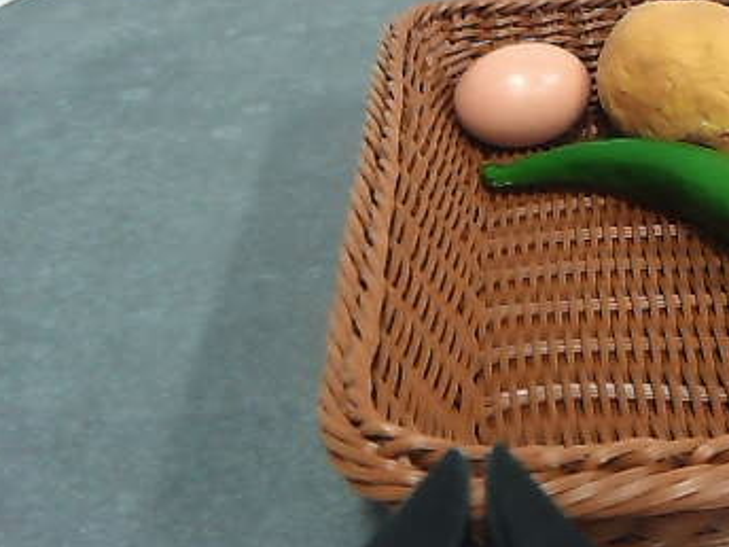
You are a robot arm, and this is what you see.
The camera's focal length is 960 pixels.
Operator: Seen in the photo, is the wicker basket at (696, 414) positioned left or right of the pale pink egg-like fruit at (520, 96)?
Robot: right
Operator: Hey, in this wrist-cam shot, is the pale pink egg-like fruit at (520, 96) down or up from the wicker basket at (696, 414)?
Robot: up
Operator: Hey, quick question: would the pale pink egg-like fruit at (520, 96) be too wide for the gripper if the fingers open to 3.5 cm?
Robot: yes
